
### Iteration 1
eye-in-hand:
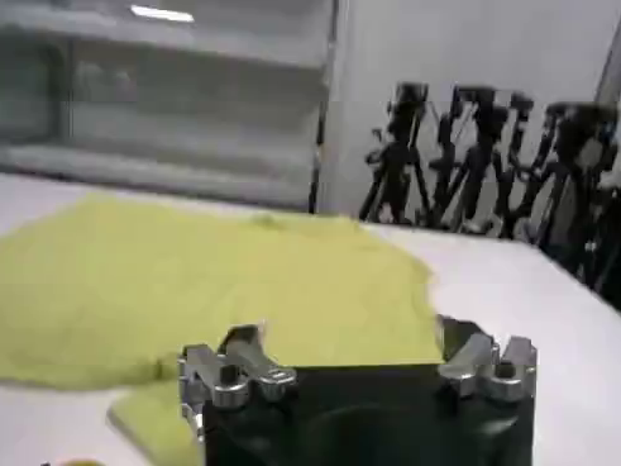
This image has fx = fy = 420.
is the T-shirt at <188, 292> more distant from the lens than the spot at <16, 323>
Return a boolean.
True
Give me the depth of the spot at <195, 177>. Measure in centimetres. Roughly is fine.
119
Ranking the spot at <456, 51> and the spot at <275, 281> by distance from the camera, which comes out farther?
spot at <456, 51>
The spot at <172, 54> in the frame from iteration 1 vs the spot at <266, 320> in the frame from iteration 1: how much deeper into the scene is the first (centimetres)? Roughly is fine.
107

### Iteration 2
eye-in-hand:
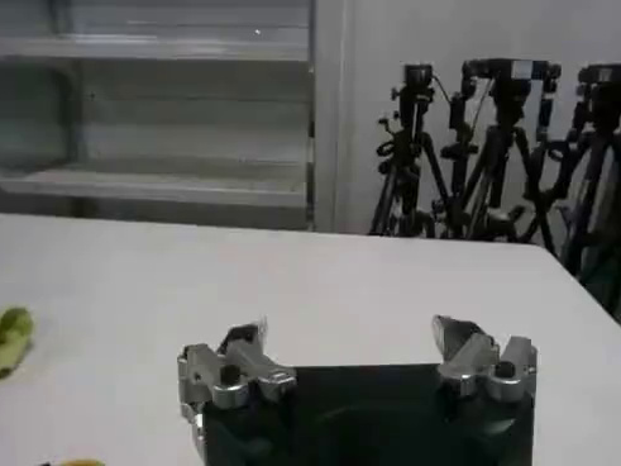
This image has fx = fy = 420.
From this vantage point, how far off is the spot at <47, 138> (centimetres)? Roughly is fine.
145
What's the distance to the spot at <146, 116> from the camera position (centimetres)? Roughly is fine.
152
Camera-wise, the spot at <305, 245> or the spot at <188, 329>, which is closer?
spot at <188, 329>

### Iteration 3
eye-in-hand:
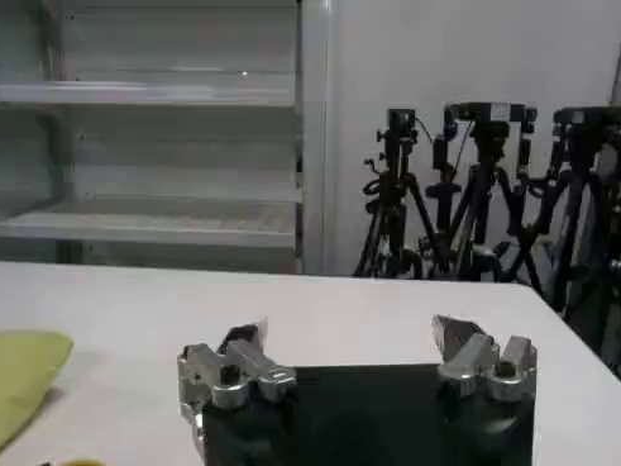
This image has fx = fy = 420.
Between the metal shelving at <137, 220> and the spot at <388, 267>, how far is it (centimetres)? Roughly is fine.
75
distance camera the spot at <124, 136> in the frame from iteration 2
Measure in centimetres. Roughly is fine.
155
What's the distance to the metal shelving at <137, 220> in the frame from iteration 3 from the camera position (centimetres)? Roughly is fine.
127
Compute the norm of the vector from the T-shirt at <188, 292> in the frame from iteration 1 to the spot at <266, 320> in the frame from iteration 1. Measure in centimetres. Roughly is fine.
9
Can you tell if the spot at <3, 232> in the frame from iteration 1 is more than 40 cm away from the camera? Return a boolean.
True
